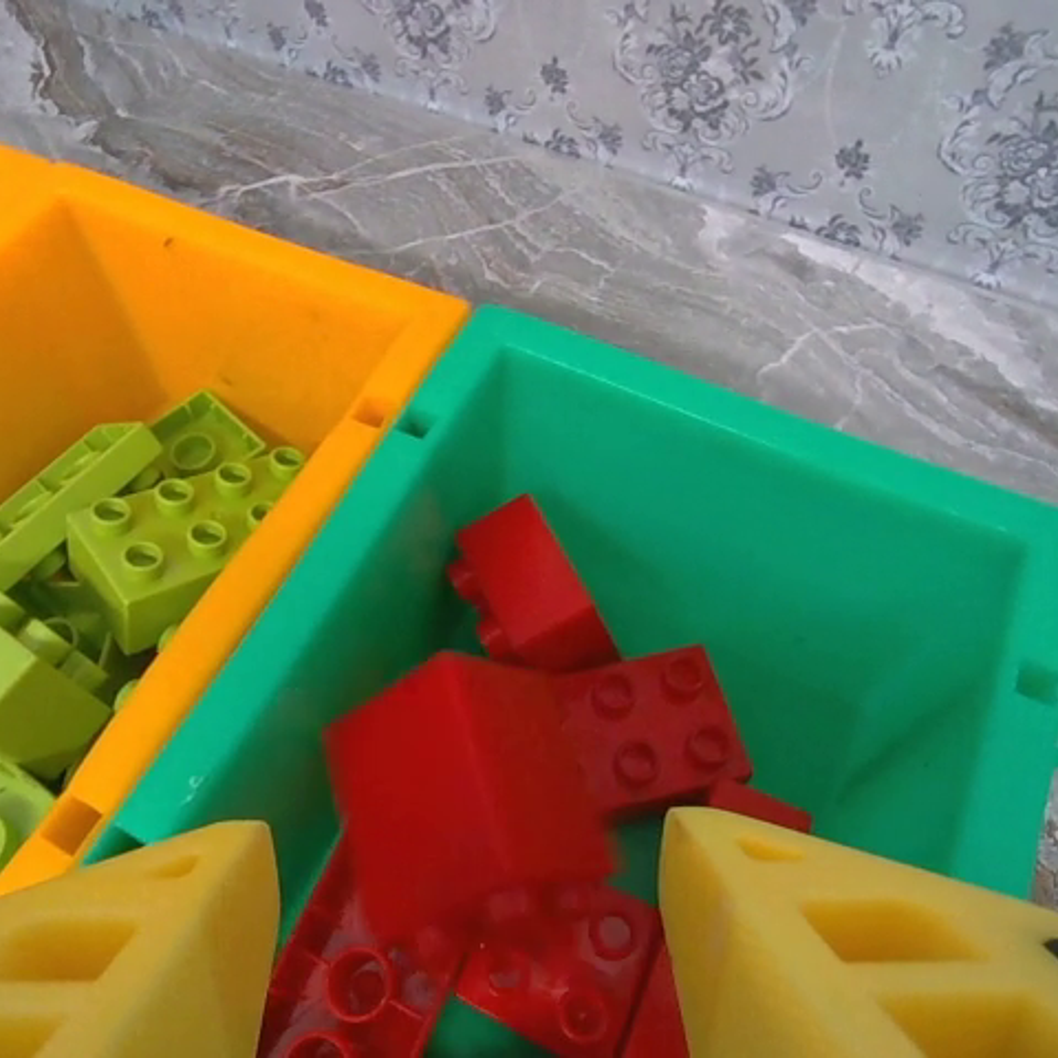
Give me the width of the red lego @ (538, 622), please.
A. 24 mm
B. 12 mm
A
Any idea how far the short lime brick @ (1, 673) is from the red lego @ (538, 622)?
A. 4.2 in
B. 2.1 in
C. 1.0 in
A
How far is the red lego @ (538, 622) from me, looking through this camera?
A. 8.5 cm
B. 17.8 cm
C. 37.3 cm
B
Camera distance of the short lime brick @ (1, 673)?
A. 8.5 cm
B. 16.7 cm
B
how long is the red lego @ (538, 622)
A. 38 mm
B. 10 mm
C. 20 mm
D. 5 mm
A
